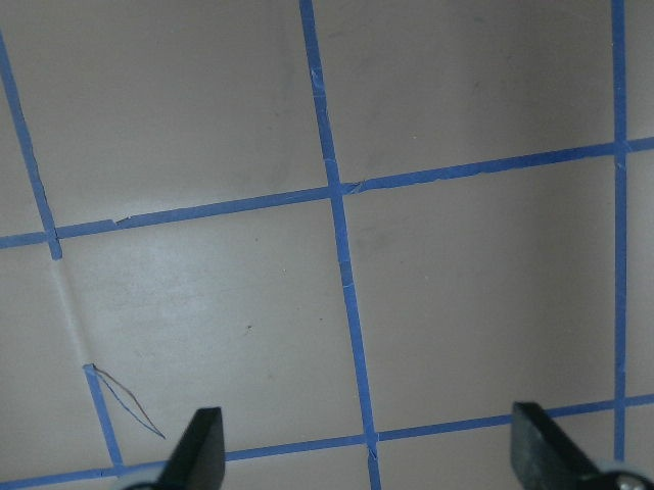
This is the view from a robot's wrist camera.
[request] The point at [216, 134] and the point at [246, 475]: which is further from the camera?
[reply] the point at [246, 475]
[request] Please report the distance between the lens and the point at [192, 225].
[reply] 40.6 cm
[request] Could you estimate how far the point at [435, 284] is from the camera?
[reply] 42.0 cm
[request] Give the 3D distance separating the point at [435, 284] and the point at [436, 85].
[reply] 16.8 cm
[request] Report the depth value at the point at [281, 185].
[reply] 39.9 cm
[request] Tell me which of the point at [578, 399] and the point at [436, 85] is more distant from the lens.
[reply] the point at [578, 399]
